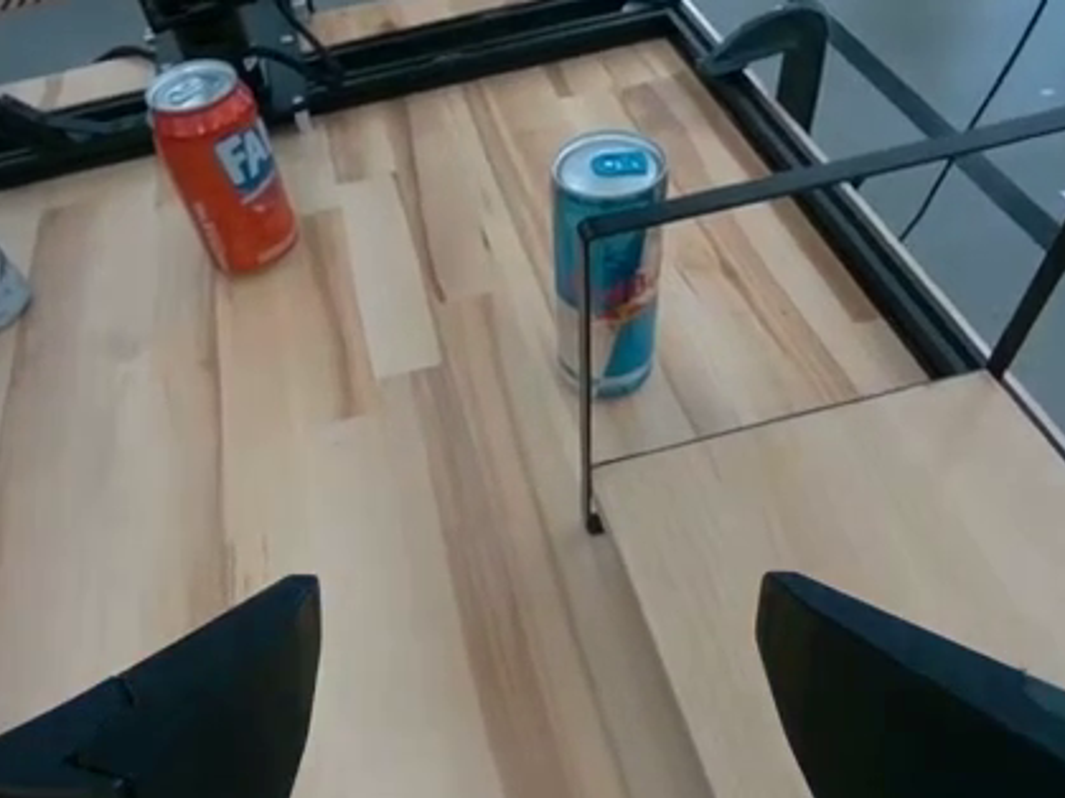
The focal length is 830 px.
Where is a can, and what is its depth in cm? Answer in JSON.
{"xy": [214, 151], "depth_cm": 48.4}
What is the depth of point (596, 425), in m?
0.453
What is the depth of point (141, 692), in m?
0.071
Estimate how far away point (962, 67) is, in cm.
210.5
